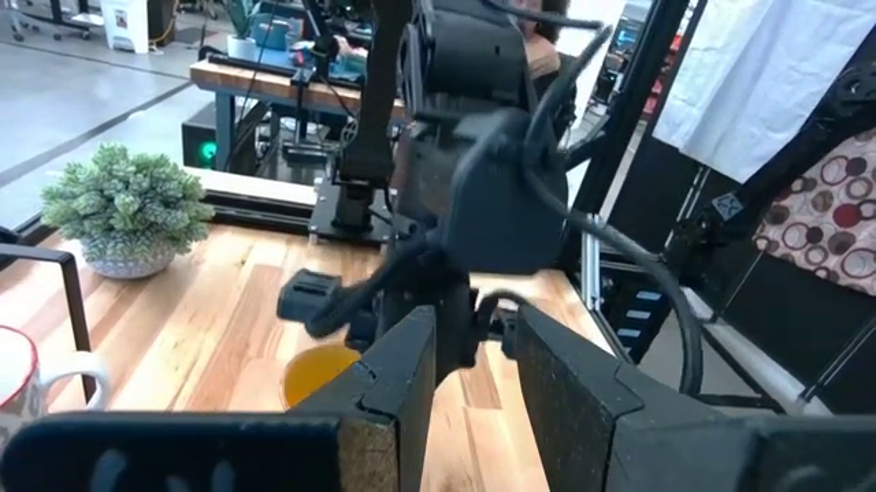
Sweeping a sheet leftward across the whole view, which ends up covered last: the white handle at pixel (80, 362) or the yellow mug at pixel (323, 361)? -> the white handle
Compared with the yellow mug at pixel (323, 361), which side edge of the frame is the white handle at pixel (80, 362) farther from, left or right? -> right
